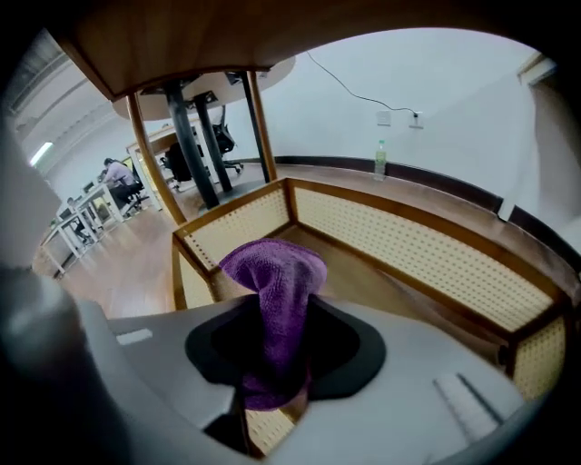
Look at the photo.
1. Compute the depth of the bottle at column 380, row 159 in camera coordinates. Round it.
64cm
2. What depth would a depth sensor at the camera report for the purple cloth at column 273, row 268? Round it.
9cm
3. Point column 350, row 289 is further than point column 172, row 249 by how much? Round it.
6cm
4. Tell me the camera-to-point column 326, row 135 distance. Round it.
95cm
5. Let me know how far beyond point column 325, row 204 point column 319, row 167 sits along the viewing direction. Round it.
86cm
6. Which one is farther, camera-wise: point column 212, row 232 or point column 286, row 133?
point column 286, row 133
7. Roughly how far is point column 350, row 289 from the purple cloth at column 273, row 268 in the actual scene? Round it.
20cm
